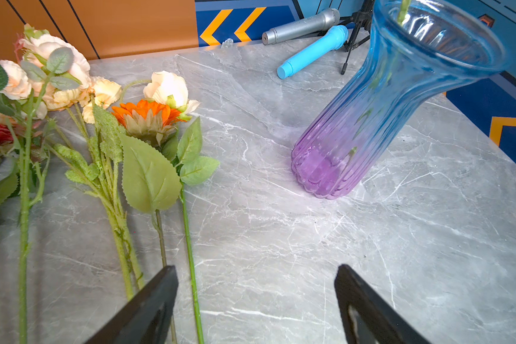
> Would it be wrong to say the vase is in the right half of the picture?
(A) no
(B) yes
A
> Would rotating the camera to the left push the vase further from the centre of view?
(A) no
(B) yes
B
